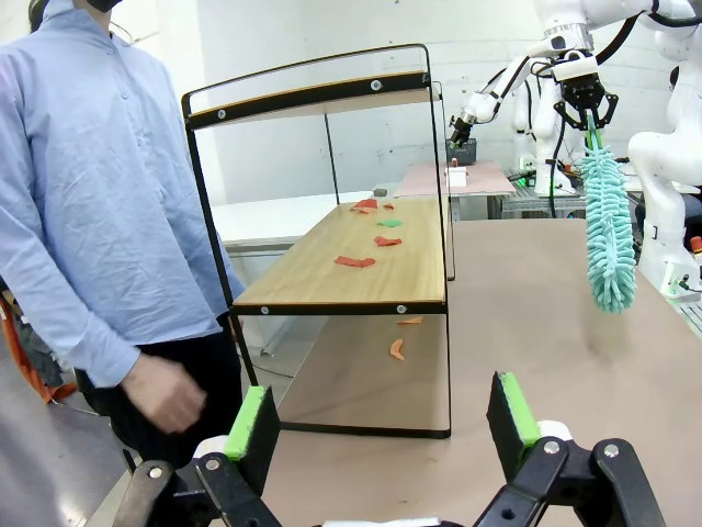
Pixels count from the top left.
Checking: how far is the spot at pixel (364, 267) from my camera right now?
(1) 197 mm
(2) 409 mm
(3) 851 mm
(2) 409 mm
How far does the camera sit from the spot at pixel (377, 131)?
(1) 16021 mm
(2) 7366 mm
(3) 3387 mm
(3) 3387 mm
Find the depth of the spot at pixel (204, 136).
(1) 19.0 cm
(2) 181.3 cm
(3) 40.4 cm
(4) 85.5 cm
(2) 181.3 cm
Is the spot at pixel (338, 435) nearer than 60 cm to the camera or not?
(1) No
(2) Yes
(2) Yes
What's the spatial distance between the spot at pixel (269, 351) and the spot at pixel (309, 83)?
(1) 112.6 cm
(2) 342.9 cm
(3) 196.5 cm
(3) 196.5 cm
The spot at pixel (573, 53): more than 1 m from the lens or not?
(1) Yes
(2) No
(2) No
